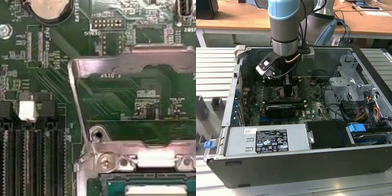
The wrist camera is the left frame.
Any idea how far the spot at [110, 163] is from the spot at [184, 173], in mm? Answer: 35mm
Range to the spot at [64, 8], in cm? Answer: 17.2cm
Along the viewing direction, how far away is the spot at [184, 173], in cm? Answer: 16.2cm
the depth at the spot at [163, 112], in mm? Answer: 169mm
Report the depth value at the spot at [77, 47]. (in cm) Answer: 17.6cm
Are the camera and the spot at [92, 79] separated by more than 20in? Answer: Nope
